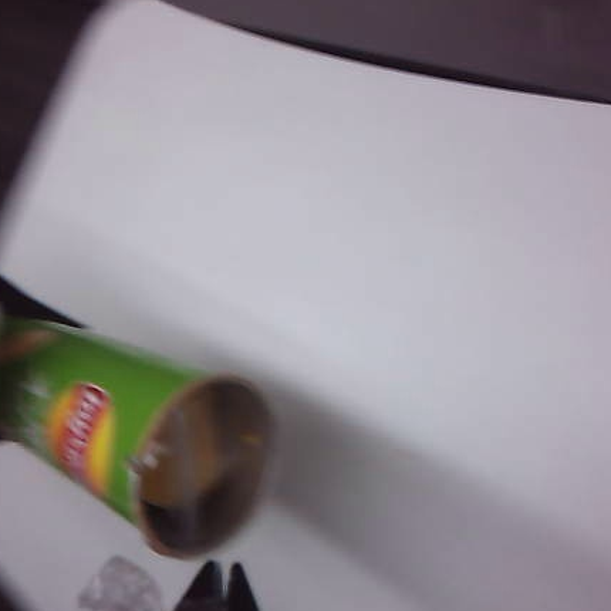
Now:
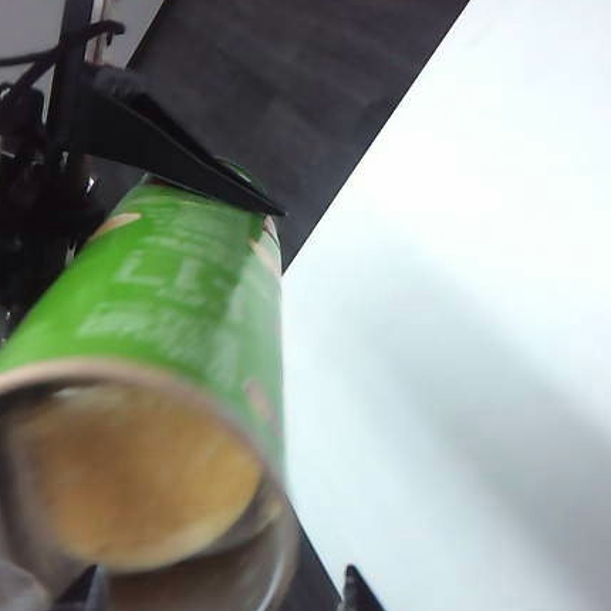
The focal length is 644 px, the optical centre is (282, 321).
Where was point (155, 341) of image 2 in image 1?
moved
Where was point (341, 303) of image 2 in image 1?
hidden
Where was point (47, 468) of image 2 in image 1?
moved
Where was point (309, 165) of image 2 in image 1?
hidden
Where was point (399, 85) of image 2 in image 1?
hidden
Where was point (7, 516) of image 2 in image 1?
moved
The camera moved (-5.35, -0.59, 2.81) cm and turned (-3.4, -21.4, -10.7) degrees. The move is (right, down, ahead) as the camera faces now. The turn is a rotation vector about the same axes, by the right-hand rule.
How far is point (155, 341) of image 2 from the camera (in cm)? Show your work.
In image 1: it moved, so can't triangulate
Estimated depth ≈ 10.9 cm
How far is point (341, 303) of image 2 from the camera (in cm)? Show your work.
In image 1: hidden, so can't triangulate
Estimated depth ≈ 53.9 cm
